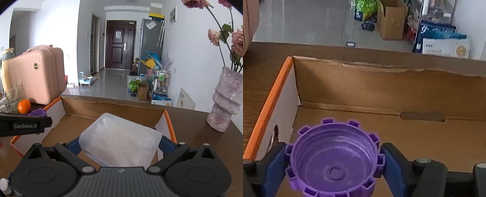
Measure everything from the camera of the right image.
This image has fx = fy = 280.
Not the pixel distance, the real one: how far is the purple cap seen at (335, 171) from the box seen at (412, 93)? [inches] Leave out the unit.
8.0
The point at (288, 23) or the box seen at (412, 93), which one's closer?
box seen at (412, 93)
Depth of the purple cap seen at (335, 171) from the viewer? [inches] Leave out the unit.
5.6
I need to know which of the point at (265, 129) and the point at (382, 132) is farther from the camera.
point at (382, 132)
